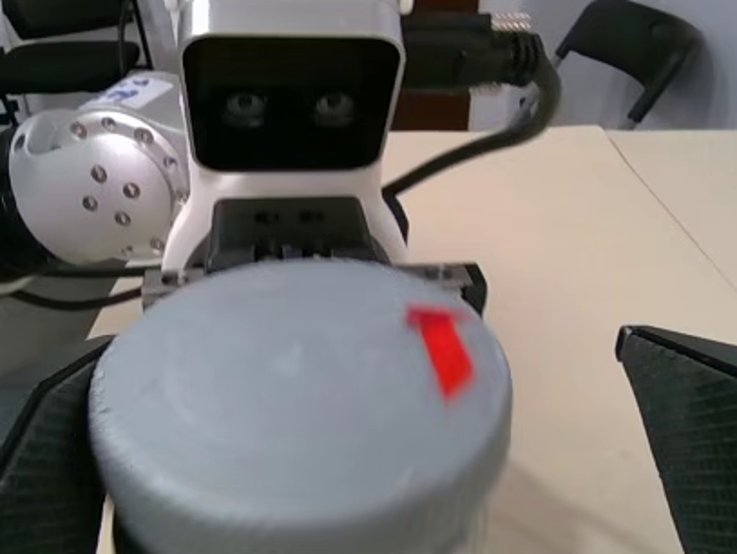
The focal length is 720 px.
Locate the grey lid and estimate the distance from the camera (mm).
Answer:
(301, 382), 81 mm

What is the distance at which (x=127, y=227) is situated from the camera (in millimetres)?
252

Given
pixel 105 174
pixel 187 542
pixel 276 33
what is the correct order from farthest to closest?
pixel 105 174 → pixel 276 33 → pixel 187 542

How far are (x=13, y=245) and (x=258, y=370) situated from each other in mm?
215

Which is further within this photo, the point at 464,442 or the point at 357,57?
the point at 357,57

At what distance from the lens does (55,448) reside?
6.9cm

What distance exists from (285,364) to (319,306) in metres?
0.012

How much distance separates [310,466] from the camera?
2.83 inches

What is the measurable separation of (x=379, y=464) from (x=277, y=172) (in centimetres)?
10.6

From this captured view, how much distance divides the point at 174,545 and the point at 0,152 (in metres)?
0.221

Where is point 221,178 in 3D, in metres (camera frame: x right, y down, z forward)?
(-0.035, -0.023, 0.165)

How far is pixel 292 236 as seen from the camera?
163 millimetres

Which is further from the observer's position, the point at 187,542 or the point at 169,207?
the point at 169,207

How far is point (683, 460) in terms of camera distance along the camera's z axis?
3.49 inches

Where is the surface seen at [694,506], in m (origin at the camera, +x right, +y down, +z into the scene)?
(0.038, 0.027, 0.086)

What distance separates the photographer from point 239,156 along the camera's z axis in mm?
159

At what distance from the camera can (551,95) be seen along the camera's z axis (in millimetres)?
174

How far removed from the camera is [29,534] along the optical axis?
0.063 meters
